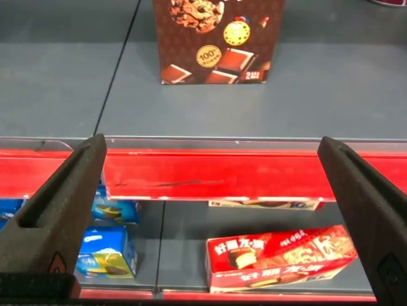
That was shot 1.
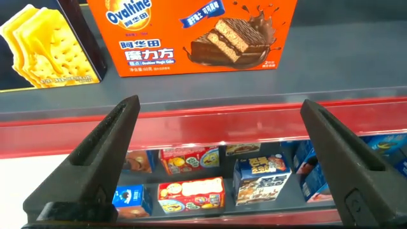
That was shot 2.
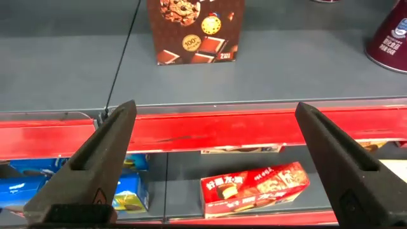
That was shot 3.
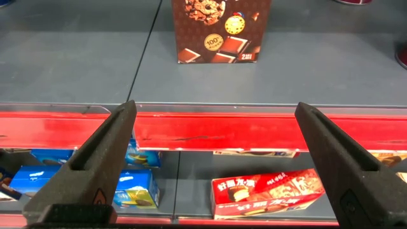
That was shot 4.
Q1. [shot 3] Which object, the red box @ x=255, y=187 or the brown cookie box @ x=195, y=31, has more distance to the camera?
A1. red box

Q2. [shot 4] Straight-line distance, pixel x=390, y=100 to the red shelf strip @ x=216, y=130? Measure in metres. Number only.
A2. 0.167

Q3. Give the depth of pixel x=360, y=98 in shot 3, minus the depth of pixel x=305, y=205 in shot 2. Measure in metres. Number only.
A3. -0.308

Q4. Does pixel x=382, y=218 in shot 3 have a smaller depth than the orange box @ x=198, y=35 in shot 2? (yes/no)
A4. Yes

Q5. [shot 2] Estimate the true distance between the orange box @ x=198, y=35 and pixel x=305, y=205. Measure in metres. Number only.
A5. 0.499

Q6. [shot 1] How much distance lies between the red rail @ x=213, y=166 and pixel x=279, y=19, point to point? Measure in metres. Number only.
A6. 0.111

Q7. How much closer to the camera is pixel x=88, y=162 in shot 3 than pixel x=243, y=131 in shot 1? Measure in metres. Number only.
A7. 0.121

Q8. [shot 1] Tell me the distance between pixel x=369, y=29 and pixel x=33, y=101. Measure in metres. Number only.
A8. 0.334

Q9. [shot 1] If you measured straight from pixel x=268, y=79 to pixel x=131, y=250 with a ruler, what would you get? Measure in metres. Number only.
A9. 0.379

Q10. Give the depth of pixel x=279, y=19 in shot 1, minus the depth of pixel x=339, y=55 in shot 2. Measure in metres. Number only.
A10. -0.057

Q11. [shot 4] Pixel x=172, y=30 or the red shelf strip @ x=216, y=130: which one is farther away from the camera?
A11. pixel x=172, y=30

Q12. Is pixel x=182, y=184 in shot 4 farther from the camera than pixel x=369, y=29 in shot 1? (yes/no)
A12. Yes

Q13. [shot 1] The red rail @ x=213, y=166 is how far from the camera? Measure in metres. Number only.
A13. 0.193

